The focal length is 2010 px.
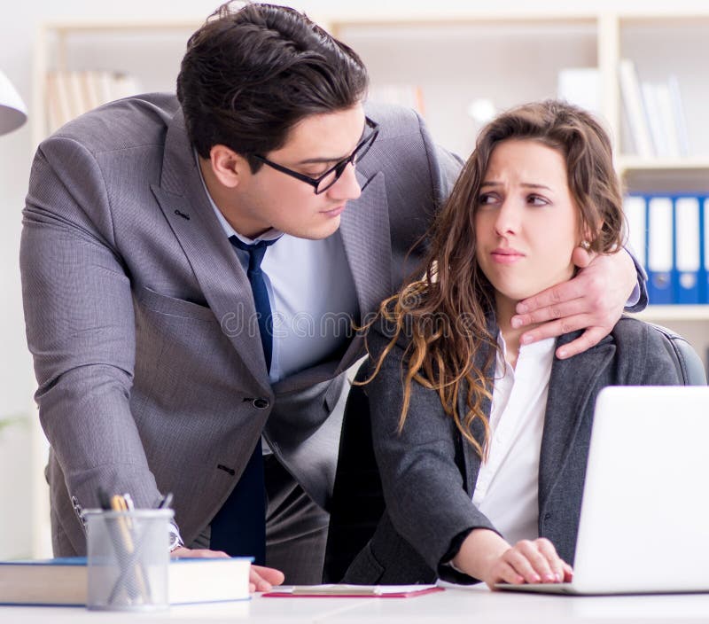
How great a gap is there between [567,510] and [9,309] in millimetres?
4398

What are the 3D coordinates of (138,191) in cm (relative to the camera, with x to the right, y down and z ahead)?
(-33, -19, 311)

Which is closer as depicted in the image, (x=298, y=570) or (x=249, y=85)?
(x=249, y=85)

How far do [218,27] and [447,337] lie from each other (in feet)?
2.19

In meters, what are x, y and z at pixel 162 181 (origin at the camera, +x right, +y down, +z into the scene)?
(-0.30, -0.21, 3.17)

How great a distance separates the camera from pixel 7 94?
11.3 ft

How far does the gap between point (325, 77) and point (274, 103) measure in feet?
0.31

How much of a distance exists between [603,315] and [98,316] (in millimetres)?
836

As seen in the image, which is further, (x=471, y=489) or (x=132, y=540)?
(x=471, y=489)

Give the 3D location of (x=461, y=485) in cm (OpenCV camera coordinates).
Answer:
(16, 25, 294)

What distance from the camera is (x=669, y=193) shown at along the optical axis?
607 cm

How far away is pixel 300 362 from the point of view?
3.49 meters

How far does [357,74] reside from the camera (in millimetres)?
3096

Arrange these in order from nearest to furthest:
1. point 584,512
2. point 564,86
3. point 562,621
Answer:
point 562,621, point 584,512, point 564,86

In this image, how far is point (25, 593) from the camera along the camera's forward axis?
1927 millimetres

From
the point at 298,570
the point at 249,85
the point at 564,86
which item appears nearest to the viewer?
the point at 249,85

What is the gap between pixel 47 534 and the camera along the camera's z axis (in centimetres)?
639

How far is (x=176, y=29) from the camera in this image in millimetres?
6685

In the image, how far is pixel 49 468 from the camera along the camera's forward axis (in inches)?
146

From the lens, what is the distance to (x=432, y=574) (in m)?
3.10

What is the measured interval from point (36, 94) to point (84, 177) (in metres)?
3.71

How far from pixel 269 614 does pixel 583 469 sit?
4.37ft
